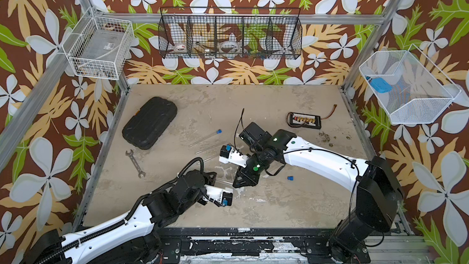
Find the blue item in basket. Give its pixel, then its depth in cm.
(381, 86), 86.8 cm
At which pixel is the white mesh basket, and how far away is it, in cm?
(395, 78), 89.9 cm
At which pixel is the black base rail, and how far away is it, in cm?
(294, 246), 76.8 cm
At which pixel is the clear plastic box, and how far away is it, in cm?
(104, 45), 87.5 cm
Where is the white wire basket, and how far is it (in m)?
(100, 48), 0.873 m
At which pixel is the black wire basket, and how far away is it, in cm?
(253, 33), 99.8 cm
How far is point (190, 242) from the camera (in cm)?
77.7
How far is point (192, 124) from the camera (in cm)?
108.4
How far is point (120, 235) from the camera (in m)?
0.499
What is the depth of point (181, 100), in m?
1.176
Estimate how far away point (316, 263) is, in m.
0.732
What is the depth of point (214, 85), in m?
1.250
